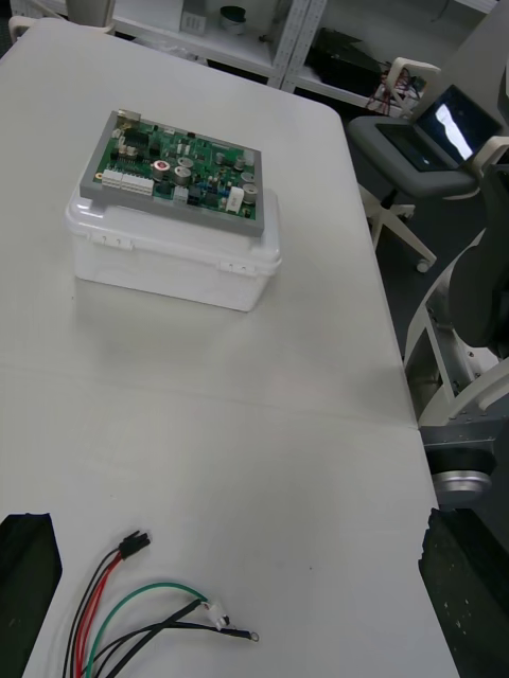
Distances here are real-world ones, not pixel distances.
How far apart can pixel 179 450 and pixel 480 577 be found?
15.02 inches

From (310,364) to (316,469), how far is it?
0.14 metres

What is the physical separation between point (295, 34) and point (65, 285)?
98.44 inches

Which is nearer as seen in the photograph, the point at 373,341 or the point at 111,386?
the point at 111,386

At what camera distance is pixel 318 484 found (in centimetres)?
45.8

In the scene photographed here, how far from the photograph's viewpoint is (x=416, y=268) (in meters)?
1.91

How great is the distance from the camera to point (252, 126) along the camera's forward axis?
2.921 ft

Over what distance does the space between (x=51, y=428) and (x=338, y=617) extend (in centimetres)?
33.0

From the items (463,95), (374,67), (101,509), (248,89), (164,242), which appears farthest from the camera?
(374,67)

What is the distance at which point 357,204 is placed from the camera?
83.4 cm

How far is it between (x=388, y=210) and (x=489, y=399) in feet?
5.22

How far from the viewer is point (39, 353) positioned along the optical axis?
44.9 centimetres

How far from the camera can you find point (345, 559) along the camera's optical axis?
1.375ft

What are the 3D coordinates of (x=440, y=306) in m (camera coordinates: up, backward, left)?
(0.039, -0.529, -0.242)

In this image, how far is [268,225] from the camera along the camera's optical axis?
20.40 inches

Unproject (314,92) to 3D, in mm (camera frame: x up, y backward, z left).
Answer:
(1550, -2606, -401)

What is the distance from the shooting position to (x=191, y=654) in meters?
0.34

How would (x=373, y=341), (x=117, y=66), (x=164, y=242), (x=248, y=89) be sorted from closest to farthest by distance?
(x=164, y=242) → (x=373, y=341) → (x=117, y=66) → (x=248, y=89)

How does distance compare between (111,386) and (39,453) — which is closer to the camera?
(39,453)

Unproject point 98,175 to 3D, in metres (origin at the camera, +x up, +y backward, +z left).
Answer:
(0.169, -0.429, 0.158)

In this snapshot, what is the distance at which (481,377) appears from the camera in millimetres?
408

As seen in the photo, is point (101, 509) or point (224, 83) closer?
point (101, 509)

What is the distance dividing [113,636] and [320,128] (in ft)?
3.38
